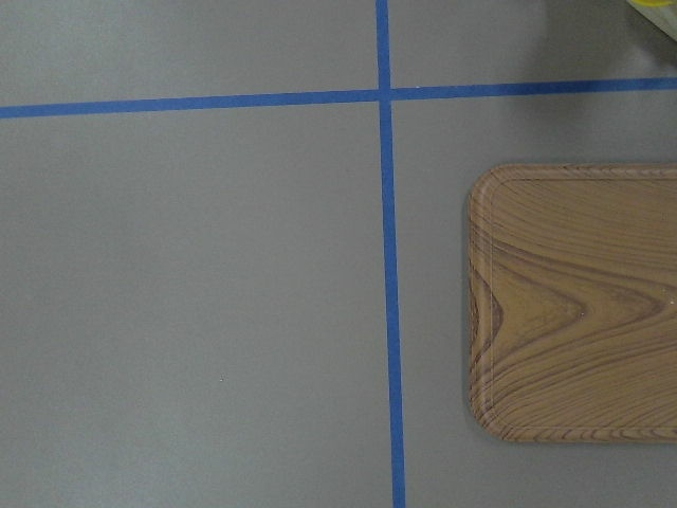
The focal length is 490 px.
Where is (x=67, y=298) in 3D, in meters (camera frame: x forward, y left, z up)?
(0.413, 0.229, -0.036)

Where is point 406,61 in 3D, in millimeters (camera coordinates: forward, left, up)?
(405, -56, 160)

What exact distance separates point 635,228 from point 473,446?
0.21m

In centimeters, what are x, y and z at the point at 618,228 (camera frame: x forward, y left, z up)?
(38.1, -21.7, 2.2)

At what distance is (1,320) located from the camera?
41.5 centimetres

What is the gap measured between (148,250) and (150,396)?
122 mm

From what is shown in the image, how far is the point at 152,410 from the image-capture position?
1.341ft

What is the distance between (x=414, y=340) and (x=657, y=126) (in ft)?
0.86

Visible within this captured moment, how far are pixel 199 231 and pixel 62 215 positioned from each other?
0.12m

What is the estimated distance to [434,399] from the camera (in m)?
0.40

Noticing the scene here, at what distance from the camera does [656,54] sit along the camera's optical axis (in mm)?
397

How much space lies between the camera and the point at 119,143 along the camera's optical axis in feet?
1.36

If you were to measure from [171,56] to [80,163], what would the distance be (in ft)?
0.39

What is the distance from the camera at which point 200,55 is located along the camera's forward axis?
1.350ft

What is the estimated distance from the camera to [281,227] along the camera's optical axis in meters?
0.41

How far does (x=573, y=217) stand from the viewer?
0.38 m

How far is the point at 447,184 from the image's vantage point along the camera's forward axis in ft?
1.32

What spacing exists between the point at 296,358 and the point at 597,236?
0.26 m
